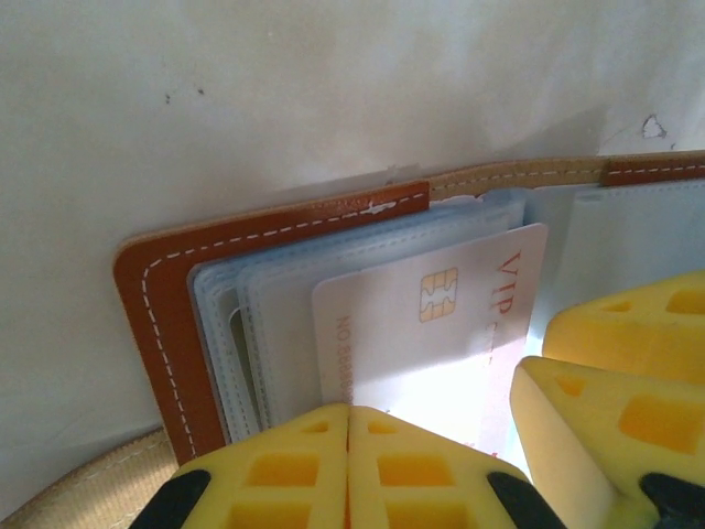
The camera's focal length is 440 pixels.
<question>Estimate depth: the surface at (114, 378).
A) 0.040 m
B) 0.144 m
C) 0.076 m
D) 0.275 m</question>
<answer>C</answer>
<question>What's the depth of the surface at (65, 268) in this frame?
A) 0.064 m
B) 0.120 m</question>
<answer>A</answer>
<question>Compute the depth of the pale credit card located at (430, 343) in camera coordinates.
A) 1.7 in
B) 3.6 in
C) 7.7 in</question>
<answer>B</answer>
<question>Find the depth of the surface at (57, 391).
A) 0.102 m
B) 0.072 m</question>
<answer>B</answer>
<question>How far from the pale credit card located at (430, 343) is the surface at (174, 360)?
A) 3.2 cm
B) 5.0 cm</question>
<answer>B</answer>
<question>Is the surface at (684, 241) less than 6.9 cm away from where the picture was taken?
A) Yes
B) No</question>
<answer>B</answer>
